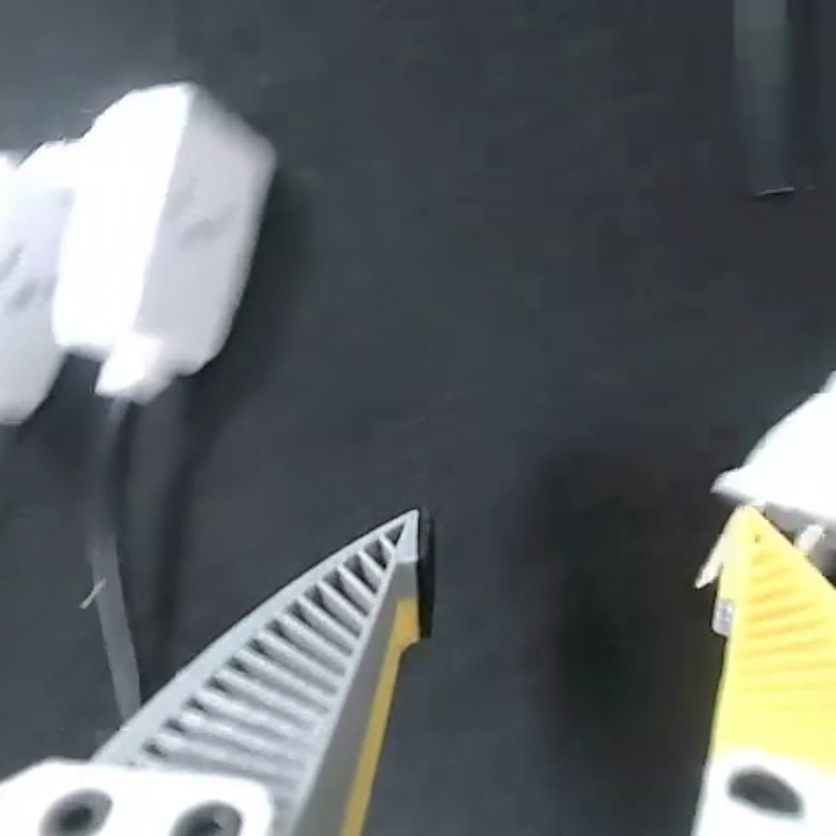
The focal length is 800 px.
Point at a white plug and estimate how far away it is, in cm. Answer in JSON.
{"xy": [174, 174], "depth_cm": 16.2}
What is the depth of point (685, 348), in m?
0.148
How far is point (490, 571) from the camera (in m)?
0.151
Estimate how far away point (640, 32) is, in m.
0.162
